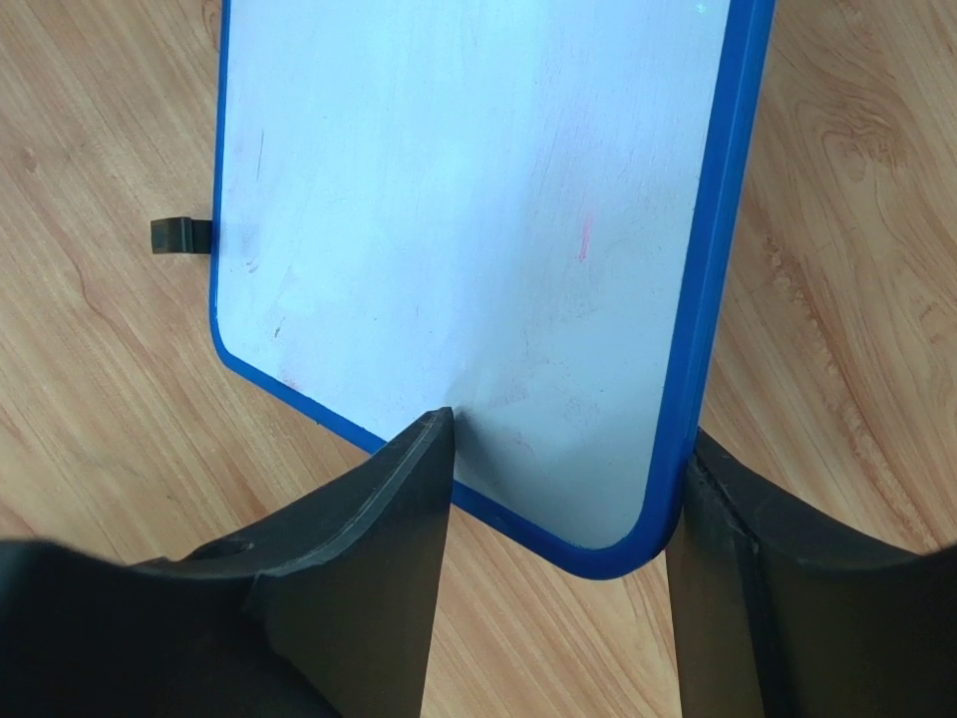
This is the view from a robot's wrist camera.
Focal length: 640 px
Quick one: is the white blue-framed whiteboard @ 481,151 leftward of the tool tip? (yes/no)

Yes

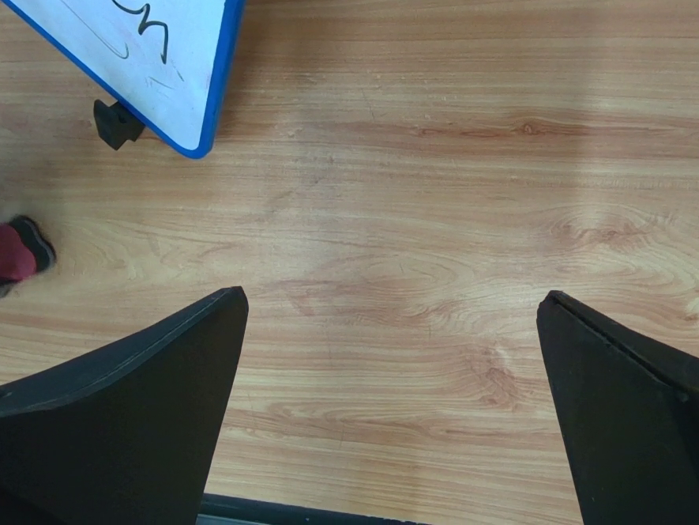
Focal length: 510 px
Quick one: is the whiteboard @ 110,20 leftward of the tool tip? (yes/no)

Yes

